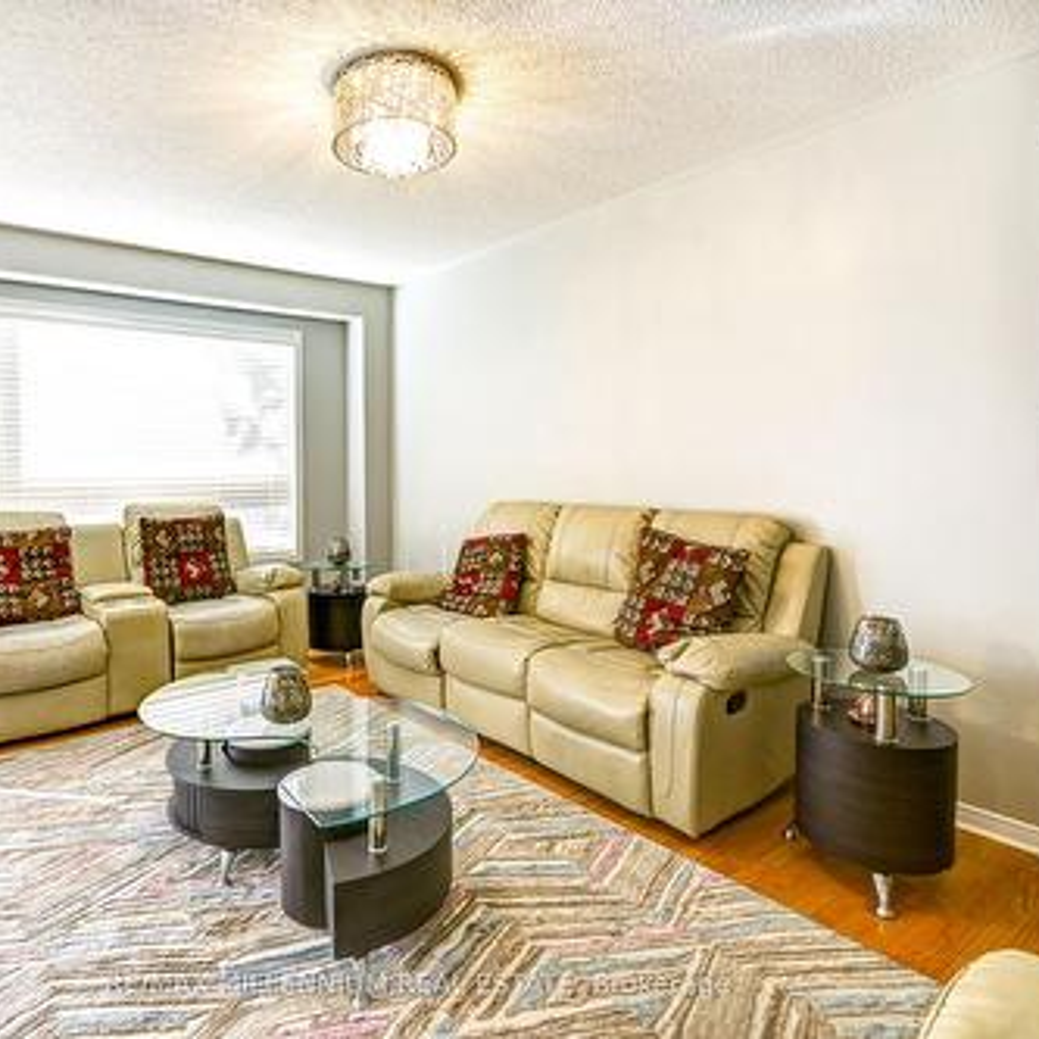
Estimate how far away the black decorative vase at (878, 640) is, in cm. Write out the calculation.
Edge pixels: (848, 646), (909, 646)
True span ≈ 17.6 cm
Span in pixels = 909 - 848 = 61 px
Focal length ≈ 720 px
Depth = focal length * true span / span in pixels = 720 * 17.6 / 61 = 207.7 cm
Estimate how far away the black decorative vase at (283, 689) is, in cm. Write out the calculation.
Edge pixels: (286, 661), (286, 724)
True span ≈ 18.9 cm
Span in pixels = 724 - 661 = 63 px
Depth = focal length * true span / span in pixels = 720 * 18.9 / 63 = 216.0 cm
